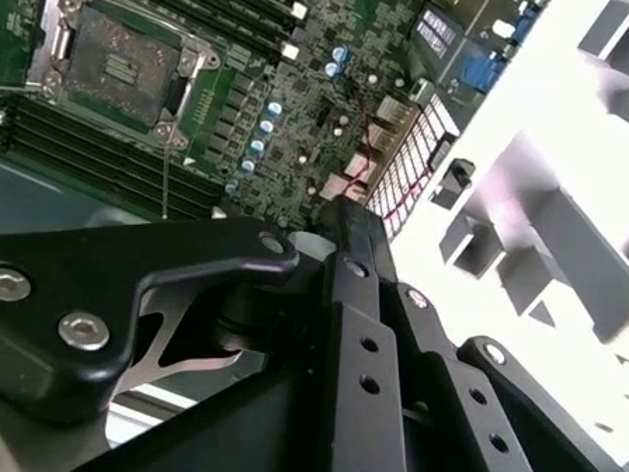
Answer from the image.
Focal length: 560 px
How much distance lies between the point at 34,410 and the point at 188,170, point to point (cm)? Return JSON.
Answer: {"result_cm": 30.8}
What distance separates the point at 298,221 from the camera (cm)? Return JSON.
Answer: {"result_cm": 38.2}
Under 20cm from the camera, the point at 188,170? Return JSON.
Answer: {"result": false}
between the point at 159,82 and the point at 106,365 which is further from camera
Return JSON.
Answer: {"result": "point at 159,82"}
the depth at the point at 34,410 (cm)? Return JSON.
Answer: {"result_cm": 6.7}
